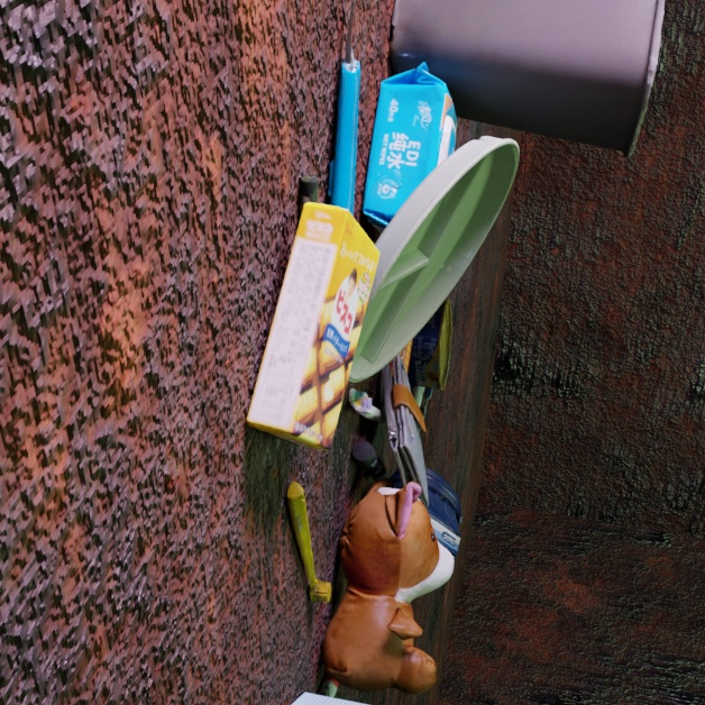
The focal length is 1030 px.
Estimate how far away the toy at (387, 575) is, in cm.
96.8
